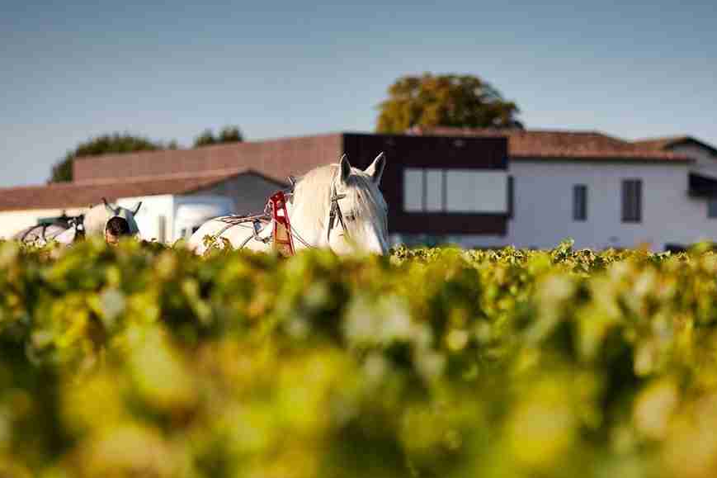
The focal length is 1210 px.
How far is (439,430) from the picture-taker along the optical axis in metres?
3.27

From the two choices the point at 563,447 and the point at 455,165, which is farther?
the point at 455,165

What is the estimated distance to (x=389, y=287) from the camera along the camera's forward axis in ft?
16.3

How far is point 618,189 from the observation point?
7110cm

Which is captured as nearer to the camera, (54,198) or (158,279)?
(158,279)

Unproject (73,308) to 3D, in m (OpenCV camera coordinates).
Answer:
(-1.26, 0.31, 5.39)

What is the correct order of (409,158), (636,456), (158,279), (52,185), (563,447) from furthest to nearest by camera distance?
(52,185) → (409,158) → (158,279) → (636,456) → (563,447)

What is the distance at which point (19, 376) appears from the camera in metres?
3.41

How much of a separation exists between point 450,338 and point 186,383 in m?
1.98

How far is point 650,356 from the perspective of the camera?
170 inches

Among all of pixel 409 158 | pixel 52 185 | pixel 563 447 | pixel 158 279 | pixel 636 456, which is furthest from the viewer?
pixel 52 185

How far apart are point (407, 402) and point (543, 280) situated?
2500mm

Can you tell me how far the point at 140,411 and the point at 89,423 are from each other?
14 cm

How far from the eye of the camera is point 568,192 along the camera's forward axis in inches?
2775

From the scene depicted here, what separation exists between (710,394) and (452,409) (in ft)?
4.07

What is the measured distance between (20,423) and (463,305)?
2.35 m

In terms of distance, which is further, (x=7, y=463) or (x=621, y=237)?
(x=621, y=237)

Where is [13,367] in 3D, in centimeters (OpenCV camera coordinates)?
(-101, 38, 359)

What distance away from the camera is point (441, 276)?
528 centimetres

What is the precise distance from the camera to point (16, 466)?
9.85ft

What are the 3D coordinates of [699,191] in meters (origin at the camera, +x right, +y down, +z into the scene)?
(20.45, -2.82, 72.25)

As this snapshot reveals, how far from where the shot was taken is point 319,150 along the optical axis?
6428 cm

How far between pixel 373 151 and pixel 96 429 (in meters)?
60.0
